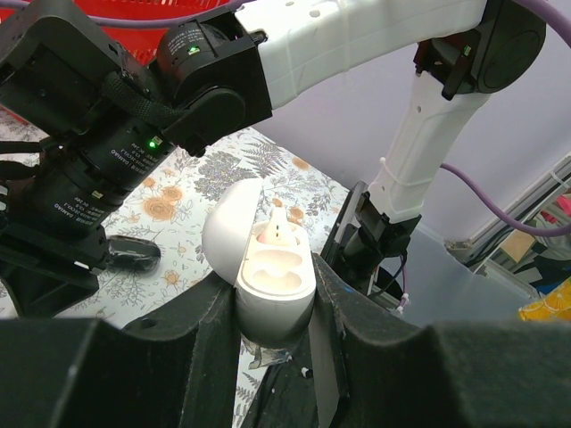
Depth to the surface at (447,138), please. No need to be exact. 15 inches
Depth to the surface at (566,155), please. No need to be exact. 25 inches
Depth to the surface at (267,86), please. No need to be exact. 9 inches
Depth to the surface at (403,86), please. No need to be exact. 27 inches
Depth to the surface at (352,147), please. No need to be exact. 31 inches
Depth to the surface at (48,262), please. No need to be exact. 10 inches
